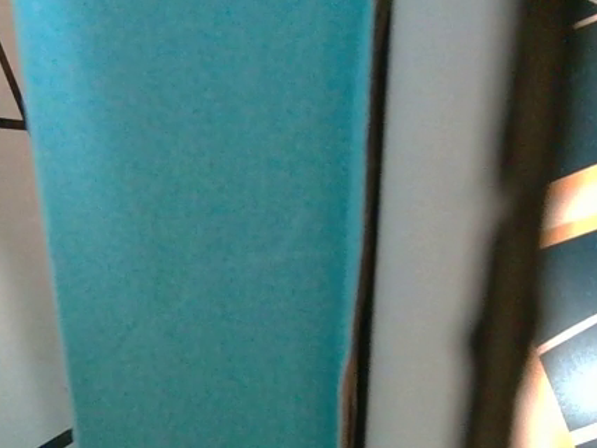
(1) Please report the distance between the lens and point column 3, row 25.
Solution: 19.6 centimetres
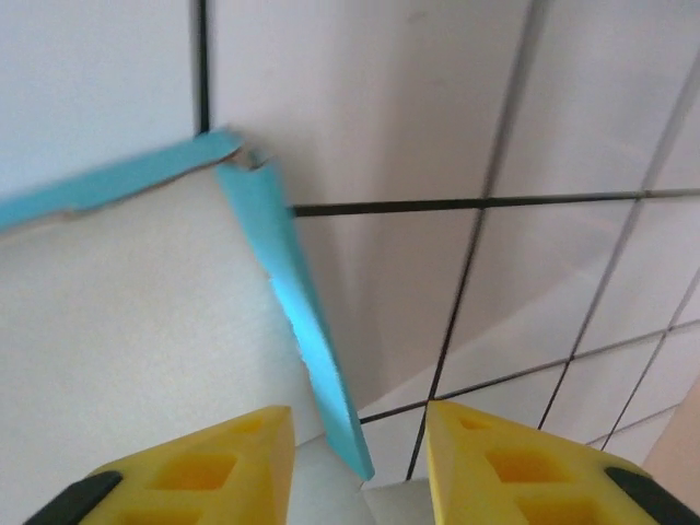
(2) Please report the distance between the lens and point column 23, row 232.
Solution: 10.0 centimetres
